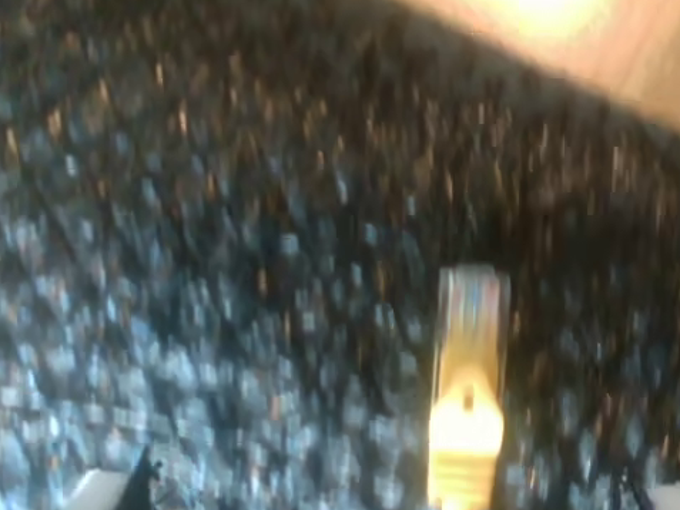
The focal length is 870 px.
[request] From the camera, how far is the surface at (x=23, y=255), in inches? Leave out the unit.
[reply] 6.0
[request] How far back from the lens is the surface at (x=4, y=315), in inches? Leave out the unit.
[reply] 6.1
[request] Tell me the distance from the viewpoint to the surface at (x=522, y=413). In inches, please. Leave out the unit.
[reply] 6.0
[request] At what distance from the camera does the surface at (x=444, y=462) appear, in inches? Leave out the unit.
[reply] 5.7
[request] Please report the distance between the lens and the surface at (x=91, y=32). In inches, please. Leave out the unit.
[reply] 5.7
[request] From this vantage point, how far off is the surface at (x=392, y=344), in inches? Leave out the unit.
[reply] 6.0
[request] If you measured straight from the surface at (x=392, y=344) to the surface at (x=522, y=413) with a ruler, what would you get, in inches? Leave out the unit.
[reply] 1.1
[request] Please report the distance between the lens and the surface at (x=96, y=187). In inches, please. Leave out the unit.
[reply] 5.9
